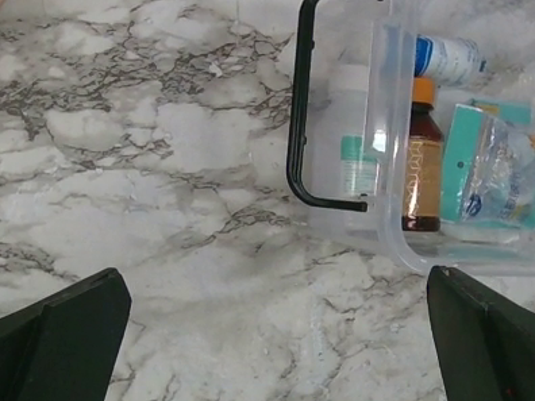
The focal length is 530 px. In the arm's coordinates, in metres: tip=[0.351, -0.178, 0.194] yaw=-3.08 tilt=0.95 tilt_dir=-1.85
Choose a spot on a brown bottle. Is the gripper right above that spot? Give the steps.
Brown bottle: pixel (422, 201)
Going straight down, the gripper lands at: (159, 244)
Offset right in the image ≈ 0.153 m
Offset up in the image ≈ 0.025 m
Image right, in the arm's axes = (cos(yaw), sin(yaw)) = (cos(-3.08), sin(-3.08)) = (-0.998, -0.062)
Image up, in the arm's axes = (-sin(yaw), cos(yaw)) = (0.062, -0.998)
Move = offset right * image right + offset up * image up = 0.153 * (-0.998, -0.062) + 0.025 * (0.062, -0.998) = (-0.151, -0.034) m
Goal = tip + move = (0.351, -0.178) + (-0.151, -0.034) = (0.200, -0.212) m
Distance to move = sqrt((-0.151)^2 + (-0.034)^2) = 0.155 m
Lined up (within 0.02 m)? 0.155 >= 0.02, so no
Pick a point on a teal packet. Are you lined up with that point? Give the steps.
Teal packet: pixel (500, 165)
Going straight down, the gripper lands at: (159, 244)
Offset right in the image ≈ 0.222 m
Offset up in the image ≈ 0.050 m
Image right, in the arm's axes = (cos(yaw), sin(yaw)) = (cos(-3.08), sin(-3.08)) = (-0.998, -0.062)
Image up, in the arm's axes = (-sin(yaw), cos(yaw)) = (0.062, -0.998)
Move = offset right * image right + offset up * image up = 0.222 * (-0.998, -0.062) + 0.050 * (0.062, -0.998) = (-0.218, -0.064) m
Goal = tip + move = (0.351, -0.178) + (-0.218, -0.064) = (0.133, -0.242) m
Distance to move = sqrt((-0.218)^2 + (-0.064)^2) = 0.227 m
Lined up (within 0.02 m)? 0.227 >= 0.02, so no
